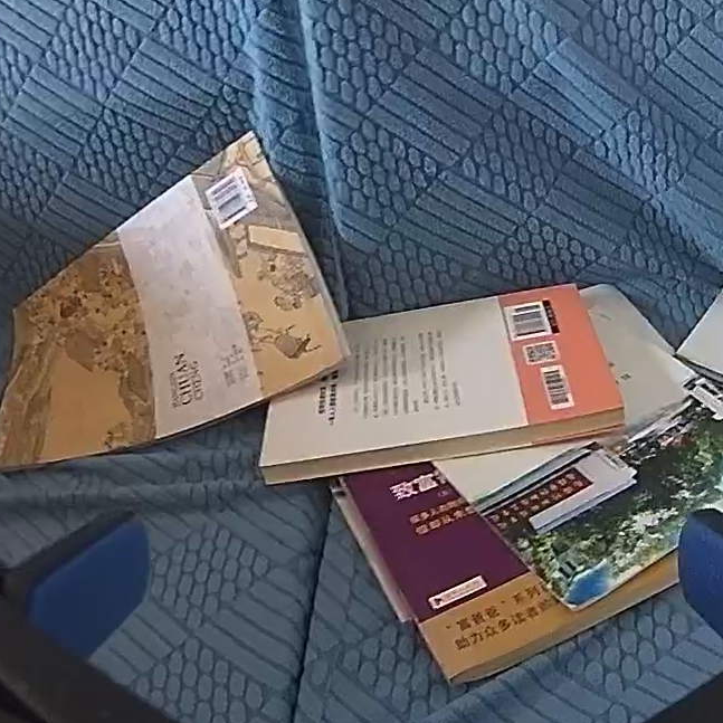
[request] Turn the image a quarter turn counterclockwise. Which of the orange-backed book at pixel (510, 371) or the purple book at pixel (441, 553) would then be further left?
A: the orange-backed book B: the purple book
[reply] A
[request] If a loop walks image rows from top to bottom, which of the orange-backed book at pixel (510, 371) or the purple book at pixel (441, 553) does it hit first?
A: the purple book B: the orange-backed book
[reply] B
